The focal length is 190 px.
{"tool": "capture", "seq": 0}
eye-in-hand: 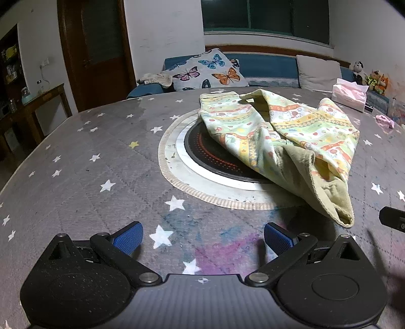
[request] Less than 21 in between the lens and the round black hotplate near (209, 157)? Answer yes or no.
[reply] yes
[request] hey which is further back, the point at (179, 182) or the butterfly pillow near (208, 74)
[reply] the butterfly pillow near (208, 74)
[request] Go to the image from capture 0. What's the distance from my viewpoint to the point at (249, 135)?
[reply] 10.9 in
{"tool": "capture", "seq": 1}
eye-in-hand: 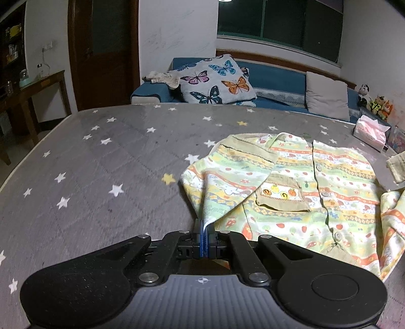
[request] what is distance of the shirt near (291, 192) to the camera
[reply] 9.7 in
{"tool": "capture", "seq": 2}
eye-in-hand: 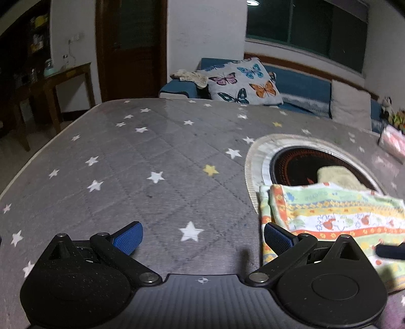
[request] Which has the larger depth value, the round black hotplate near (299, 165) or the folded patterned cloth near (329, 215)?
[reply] the round black hotplate
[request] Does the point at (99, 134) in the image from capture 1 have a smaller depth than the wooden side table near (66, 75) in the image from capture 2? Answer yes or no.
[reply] yes
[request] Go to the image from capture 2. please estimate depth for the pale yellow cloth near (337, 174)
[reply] 10.5 in
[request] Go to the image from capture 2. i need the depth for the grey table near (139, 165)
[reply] 10.7 in
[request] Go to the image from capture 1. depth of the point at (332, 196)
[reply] 9.4 in
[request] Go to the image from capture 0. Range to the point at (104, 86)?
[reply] 73.3 in
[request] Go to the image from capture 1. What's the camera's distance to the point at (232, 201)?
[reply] 7.8 in
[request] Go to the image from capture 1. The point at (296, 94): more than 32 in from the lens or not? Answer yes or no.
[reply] yes
